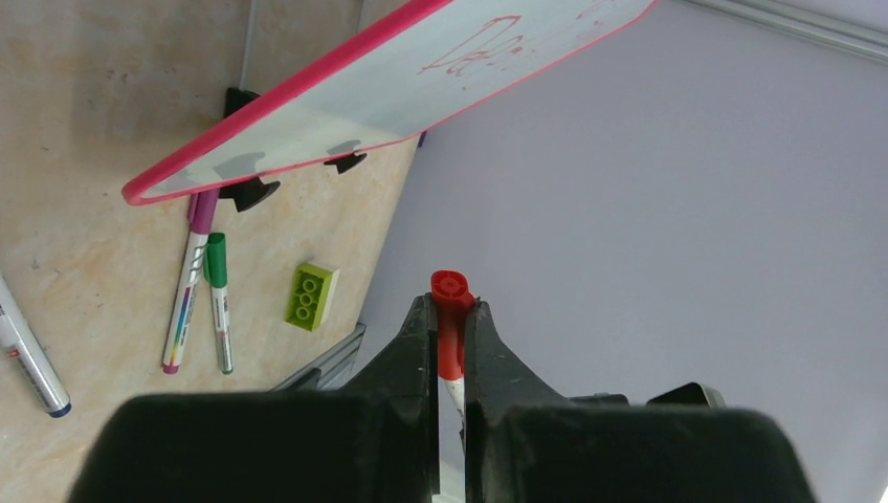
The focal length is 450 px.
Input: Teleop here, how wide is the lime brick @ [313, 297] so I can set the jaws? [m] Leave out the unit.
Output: 0.04
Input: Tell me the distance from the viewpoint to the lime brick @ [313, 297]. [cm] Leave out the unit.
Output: 47
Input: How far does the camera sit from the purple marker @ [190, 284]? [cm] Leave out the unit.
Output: 28
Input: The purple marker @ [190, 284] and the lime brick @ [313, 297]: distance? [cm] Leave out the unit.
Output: 19
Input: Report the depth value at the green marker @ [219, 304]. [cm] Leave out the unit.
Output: 32
